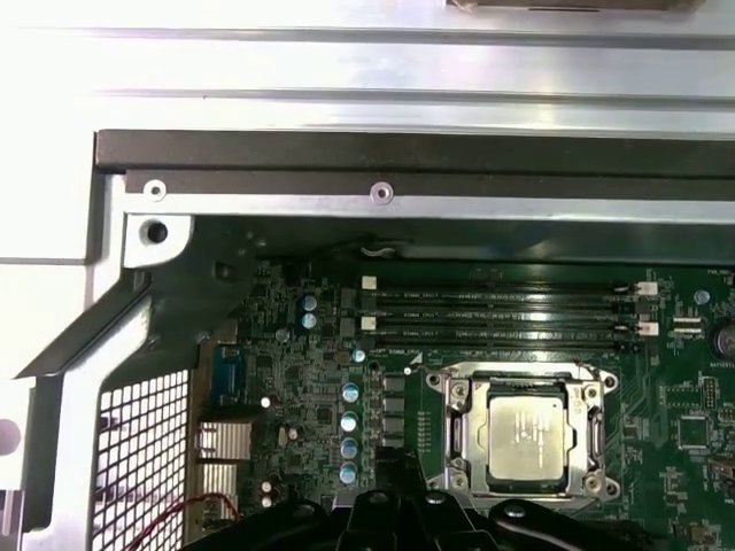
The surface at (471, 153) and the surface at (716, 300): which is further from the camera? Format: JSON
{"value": "surface at (716, 300)"}
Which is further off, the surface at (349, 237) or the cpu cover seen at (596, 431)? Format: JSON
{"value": "cpu cover seen at (596, 431)"}
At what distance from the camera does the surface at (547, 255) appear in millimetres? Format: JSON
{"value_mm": 233}
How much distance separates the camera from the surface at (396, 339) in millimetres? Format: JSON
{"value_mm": 243}
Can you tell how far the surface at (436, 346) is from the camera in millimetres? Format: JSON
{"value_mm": 243}
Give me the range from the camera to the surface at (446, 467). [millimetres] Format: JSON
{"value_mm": 235}
